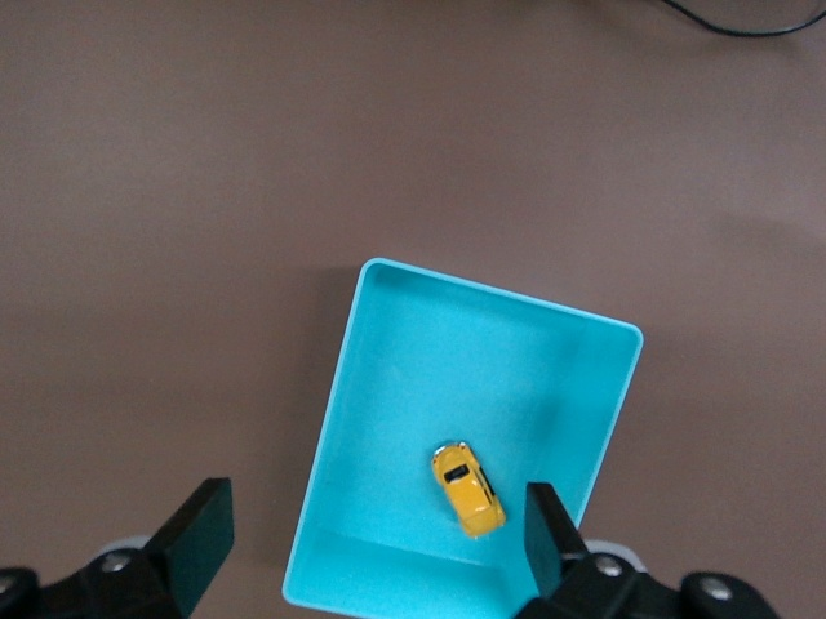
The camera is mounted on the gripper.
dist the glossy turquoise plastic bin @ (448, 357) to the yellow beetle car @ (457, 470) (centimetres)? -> About 11.3 cm apart.
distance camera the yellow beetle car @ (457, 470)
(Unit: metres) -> It's roughly 0.503 m from the lens.
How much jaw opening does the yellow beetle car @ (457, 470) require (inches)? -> 1.7 in, roughly.
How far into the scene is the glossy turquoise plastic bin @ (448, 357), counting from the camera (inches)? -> Close to 20.2 in.
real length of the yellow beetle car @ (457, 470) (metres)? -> Around 0.101 m long.
